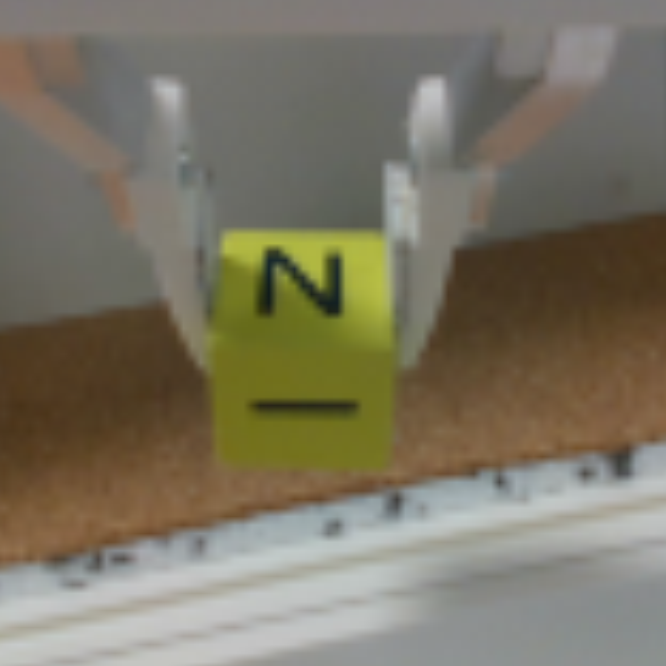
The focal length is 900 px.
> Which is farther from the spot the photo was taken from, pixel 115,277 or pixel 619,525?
pixel 115,277
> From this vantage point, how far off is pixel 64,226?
49.3cm
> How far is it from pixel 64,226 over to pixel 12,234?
2.8cm
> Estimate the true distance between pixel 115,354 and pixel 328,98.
18.5cm
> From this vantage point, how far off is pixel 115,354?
41.8cm
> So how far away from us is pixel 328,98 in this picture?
49.1cm
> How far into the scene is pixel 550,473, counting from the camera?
24.9cm
